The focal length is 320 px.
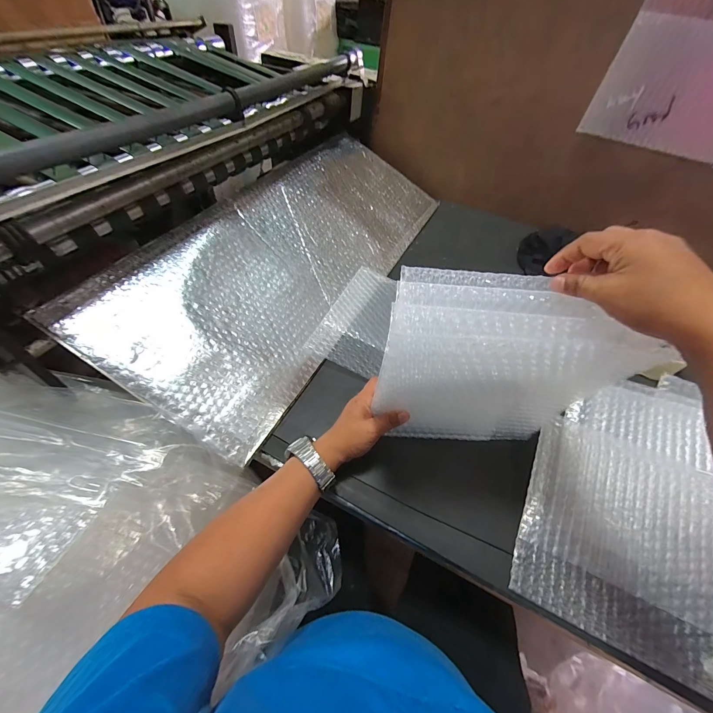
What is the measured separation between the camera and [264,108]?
626mm

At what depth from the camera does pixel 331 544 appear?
42.3cm

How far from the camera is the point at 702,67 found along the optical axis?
1.755ft

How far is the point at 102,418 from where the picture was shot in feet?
1.263

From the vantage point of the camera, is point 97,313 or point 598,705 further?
point 598,705

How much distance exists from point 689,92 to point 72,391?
1.061 meters

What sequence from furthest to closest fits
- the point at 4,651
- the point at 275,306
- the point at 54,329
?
the point at 275,306
the point at 54,329
the point at 4,651

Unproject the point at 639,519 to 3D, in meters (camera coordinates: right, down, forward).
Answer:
(0.333, 0.192, 0.386)

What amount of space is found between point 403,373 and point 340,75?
803mm

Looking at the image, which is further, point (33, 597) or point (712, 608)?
point (712, 608)

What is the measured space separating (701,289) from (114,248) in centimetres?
67.1

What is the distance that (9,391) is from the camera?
37.3 cm

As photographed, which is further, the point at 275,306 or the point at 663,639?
the point at 275,306

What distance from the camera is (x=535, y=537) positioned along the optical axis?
15.10 inches

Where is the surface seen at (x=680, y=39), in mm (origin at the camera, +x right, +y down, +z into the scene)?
(532, -522, 526)

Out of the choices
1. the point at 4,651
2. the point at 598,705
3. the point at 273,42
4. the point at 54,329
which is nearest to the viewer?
the point at 4,651

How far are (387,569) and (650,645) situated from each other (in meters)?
0.358

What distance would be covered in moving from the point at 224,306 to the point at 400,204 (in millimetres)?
524

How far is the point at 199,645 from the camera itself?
0.245 meters

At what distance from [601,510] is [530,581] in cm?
12.5

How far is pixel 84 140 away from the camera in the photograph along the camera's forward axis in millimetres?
413

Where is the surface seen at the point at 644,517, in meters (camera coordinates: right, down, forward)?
(0.340, 0.189, 0.387)

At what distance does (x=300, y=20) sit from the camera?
4.137 ft
